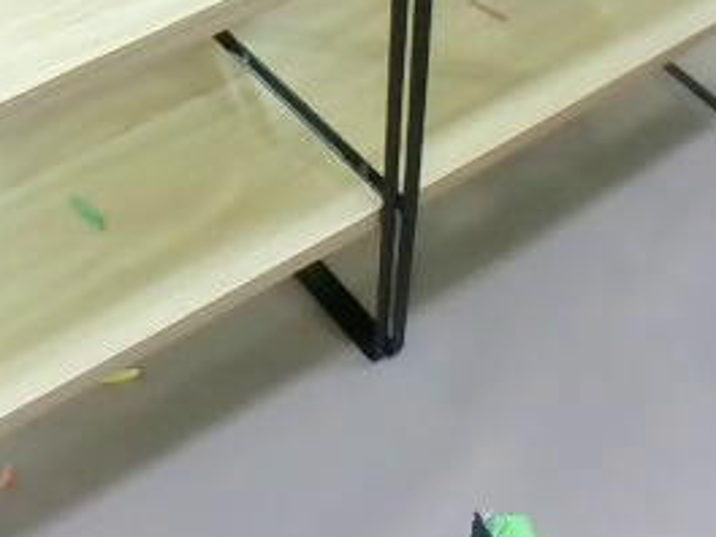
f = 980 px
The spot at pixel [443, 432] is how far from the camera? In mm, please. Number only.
649
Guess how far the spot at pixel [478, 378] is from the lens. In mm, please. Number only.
674
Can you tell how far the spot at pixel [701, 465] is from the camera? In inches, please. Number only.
25.1
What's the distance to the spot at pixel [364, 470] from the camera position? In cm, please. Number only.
63.1
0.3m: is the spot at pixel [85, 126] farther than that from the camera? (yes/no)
Yes
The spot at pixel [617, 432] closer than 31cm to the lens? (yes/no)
No
